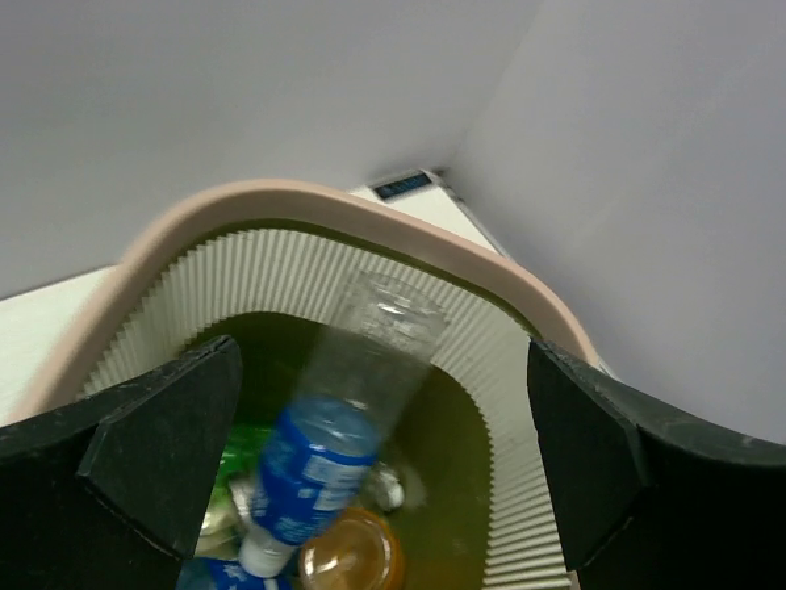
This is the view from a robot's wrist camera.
with the bin @ (250,260) as reference, is the blue-labelled bottle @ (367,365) up or down in the image
Down.

To come in line with the gripper, should the bin @ (250,260) be moved right or left in this photo?
Right.

In the camera image, which side of the blue-labelled bottle is the hand on: right or left?
Right.

